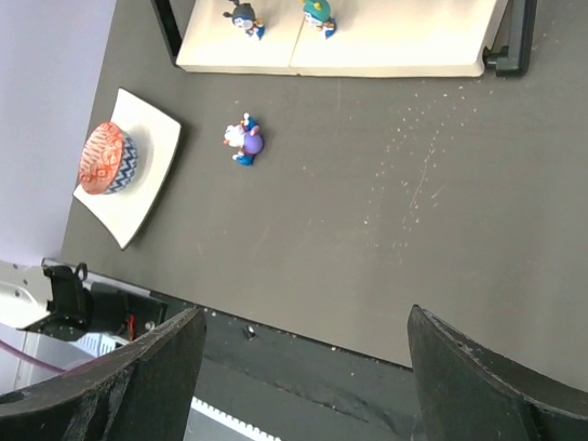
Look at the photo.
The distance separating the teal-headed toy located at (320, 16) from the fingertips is 40.9 cm.
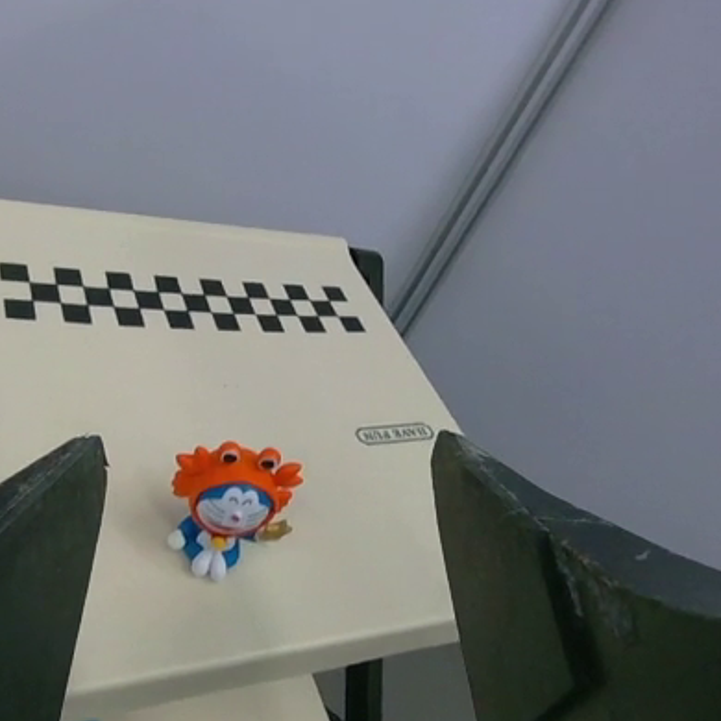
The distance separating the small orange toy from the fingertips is 7.8 cm.
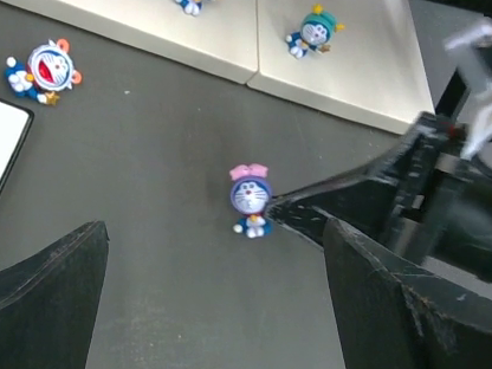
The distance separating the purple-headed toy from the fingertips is 17.3 cm.
